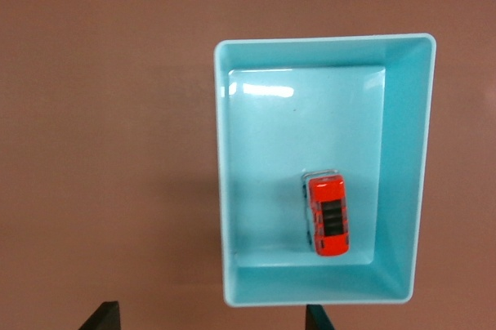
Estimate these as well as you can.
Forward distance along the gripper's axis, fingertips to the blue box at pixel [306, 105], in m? 0.303 m
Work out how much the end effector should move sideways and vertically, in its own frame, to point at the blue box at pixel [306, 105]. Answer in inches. Right by 4.4 in / up by 6.1 in
